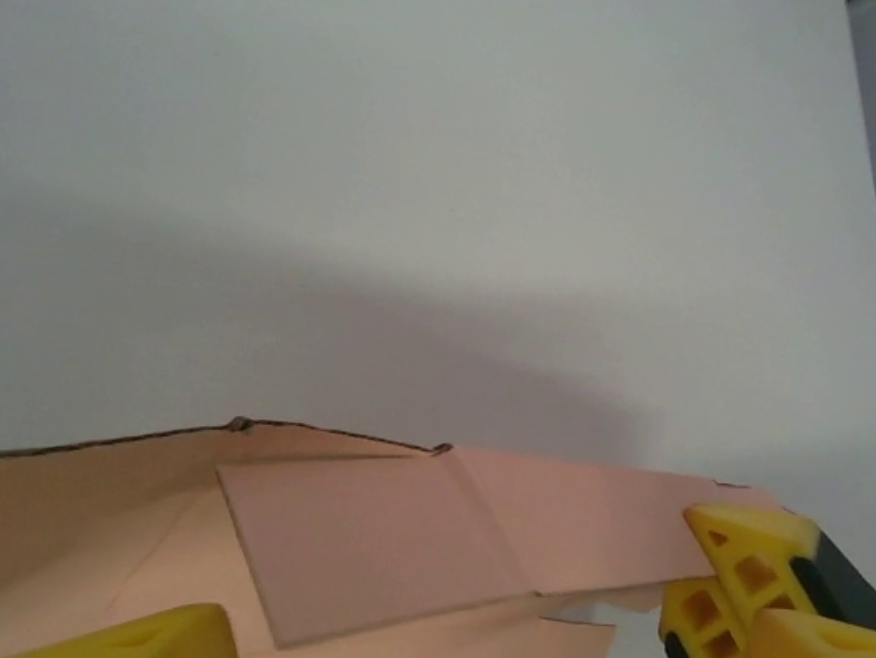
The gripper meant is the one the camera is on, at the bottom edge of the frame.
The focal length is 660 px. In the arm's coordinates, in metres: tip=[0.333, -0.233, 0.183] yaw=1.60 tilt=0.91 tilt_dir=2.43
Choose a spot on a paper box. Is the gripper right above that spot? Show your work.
Paper box: pixel (391, 579)
Going straight down, the gripper lands at: (381, 611)
Gap right in the picture ≈ 0.004 m
Gap up in the picture ≈ 0.006 m
Picture right, in the arm's axes = (cos(yaw), sin(yaw)) = (cos(1.60), sin(1.60)) = (-0.029, 1.000)
Picture up, in the arm's axes = (-sin(yaw), cos(yaw)) = (-1.000, -0.029)
Move = gap right * picture right + gap up * picture up = 0.004 * (-0.029, 1.000) + 0.006 * (-1.000, -0.029) = (-0.006, 0.004) m
New position = tip + move = (0.333, -0.233) + (-0.006, 0.004) = (0.327, -0.229) m
Length of the move = sqrt((-0.006)^2 + 0.004^2) = 0.007 m
Lined up (within 0.02 m)? 0.007 < 0.02, so yes
